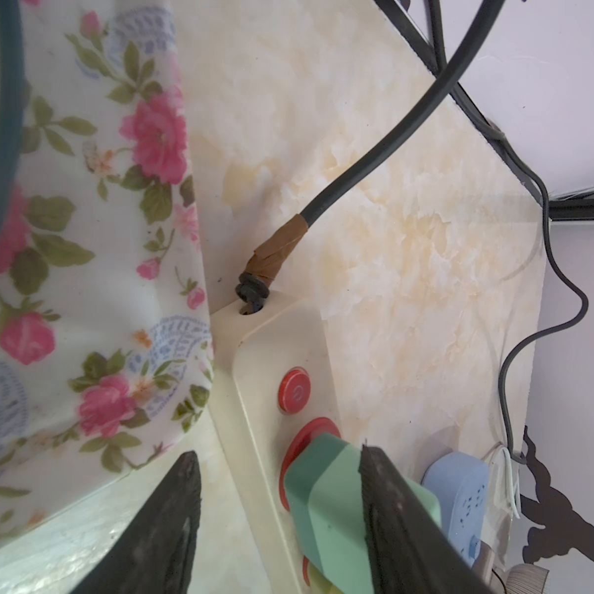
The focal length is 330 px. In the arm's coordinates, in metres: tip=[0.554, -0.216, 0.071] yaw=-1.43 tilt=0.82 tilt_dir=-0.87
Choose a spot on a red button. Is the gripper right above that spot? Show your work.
Red button: pixel (294, 386)
Where the gripper would land: (191, 415)
Error right in the image ≈ 0.026 m
Error up in the image ≈ 0.013 m
Image right, in the arm's axes = (cos(yaw), sin(yaw)) = (cos(-1.43), sin(-1.43)) = (0.140, -0.990)
Image up, in the arm's axes = (-sin(yaw), cos(yaw)) = (0.990, 0.140)
Move = error right * image right + error up * image up = 0.026 * (0.140, -0.990) + 0.013 * (0.990, 0.140) = (0.017, -0.024) m
New position = tip + move = (0.554, -0.216) + (0.017, -0.024) = (0.571, -0.240) m
Distance to move = sqrt(0.017^2 + (-0.024)^2) = 0.029 m
Lined up (within 0.02 m)? 0.029 >= 0.02, so no
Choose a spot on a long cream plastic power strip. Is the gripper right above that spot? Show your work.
Long cream plastic power strip: pixel (271, 341)
Where the gripper would land: (191, 415)
Error right in the image ≈ 0.017 m
Error up in the image ≈ 0.031 m
Image right, in the arm's axes = (cos(yaw), sin(yaw)) = (cos(-1.43), sin(-1.43)) = (0.140, -0.990)
Image up, in the arm's axes = (-sin(yaw), cos(yaw)) = (0.990, 0.140)
Move = error right * image right + error up * image up = 0.017 * (0.140, -0.990) + 0.031 * (0.990, 0.140) = (0.033, -0.012) m
New position = tip + move = (0.554, -0.216) + (0.033, -0.012) = (0.587, -0.228) m
Distance to move = sqrt(0.033^2 + (-0.012)^2) = 0.035 m
Lined up (within 0.02 m)? 0.035 >= 0.02, so no
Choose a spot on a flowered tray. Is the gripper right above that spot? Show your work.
Flowered tray: pixel (63, 386)
Where the gripper would land: (191, 415)
Error right in the image ≈ -0.043 m
Error up in the image ≈ 0.023 m
Image right, in the arm's axes = (cos(yaw), sin(yaw)) = (cos(-1.43), sin(-1.43)) = (0.140, -0.990)
Image up, in the arm's axes = (-sin(yaw), cos(yaw)) = (0.990, 0.140)
Move = error right * image right + error up * image up = -0.043 * (0.140, -0.990) + 0.023 * (0.990, 0.140) = (0.017, 0.046) m
New position = tip + move = (0.554, -0.216) + (0.017, 0.046) = (0.571, -0.170) m
Distance to move = sqrt(0.017^2 + 0.046^2) = 0.049 m
Lined up (within 0.02 m)? 0.049 >= 0.02, so no
